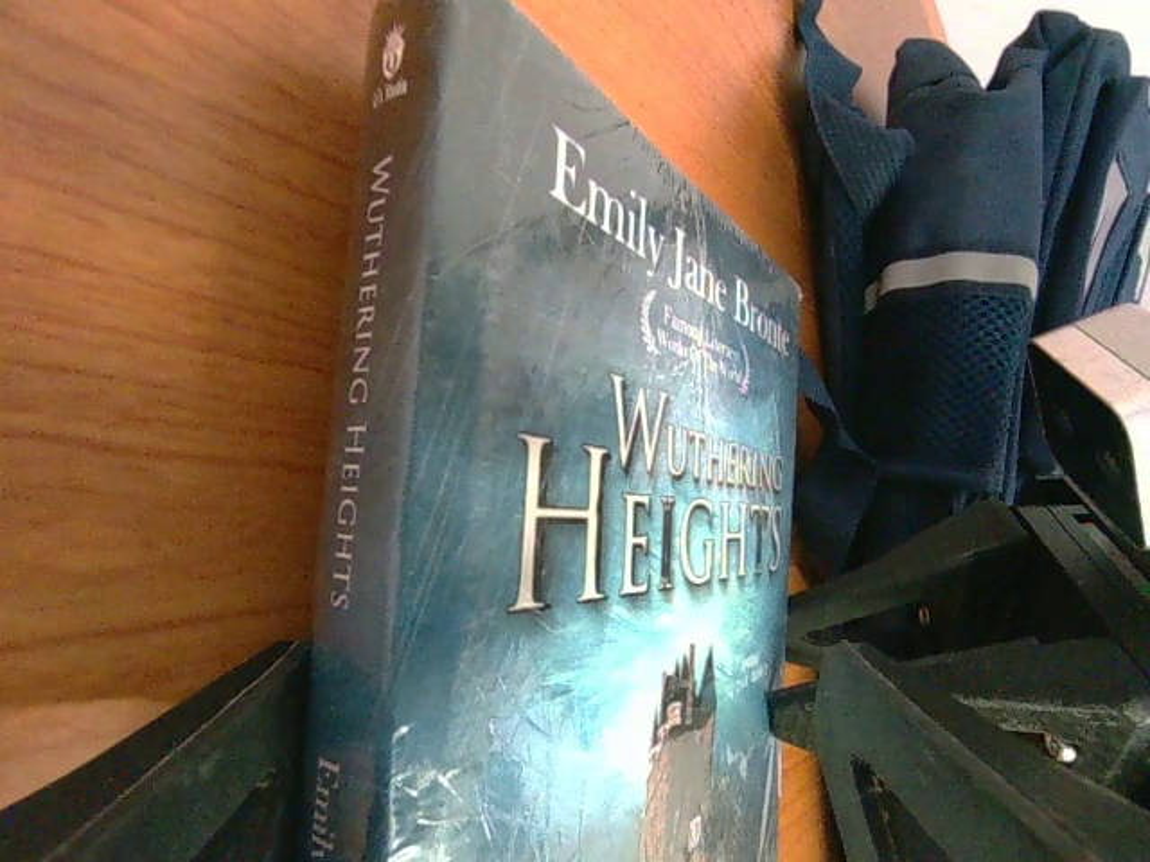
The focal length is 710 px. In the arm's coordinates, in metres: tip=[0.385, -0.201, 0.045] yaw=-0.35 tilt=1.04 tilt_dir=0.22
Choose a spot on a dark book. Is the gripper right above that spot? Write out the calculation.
Dark book: at (552, 588)
Going straight down, the gripper lands at: (551, 683)
Offset right in the picture ≈ -0.001 m
Offset up in the picture ≈ 0.014 m
Picture right, in the arm's axes = (cos(yaw), sin(yaw)) = (cos(-0.35), sin(-0.35)) = (0.939, -0.343)
Picture up, in the arm's axes = (-sin(yaw), cos(yaw)) = (0.343, 0.939)
Move = offset right × picture right + offset up × picture up = -0.001 × (0.939, -0.343) + 0.014 × (0.343, 0.939) = (0.004, 0.013) m
Target = tip + move = (0.385, -0.201) + (0.004, 0.013) = (0.389, -0.188) m
Length of the move = √(0.004² + 0.013²) = 0.014 m
Lined up (within 0.02 m)? 0.014 < 0.02, so yes
